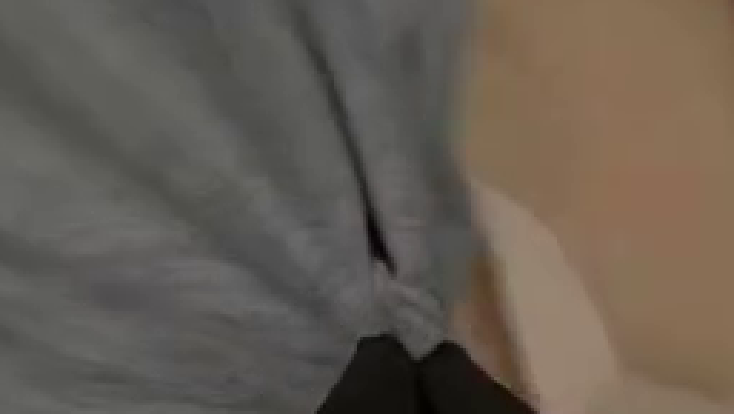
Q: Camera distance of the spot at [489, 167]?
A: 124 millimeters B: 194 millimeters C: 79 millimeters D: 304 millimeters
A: D
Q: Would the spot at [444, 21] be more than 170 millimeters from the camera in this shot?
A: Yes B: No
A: A
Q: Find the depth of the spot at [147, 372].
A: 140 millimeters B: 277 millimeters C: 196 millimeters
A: B
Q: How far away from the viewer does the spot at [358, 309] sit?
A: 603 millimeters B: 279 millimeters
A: B
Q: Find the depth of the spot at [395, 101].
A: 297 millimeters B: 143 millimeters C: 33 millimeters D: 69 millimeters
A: A
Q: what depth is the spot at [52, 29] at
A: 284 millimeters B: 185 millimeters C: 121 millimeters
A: A
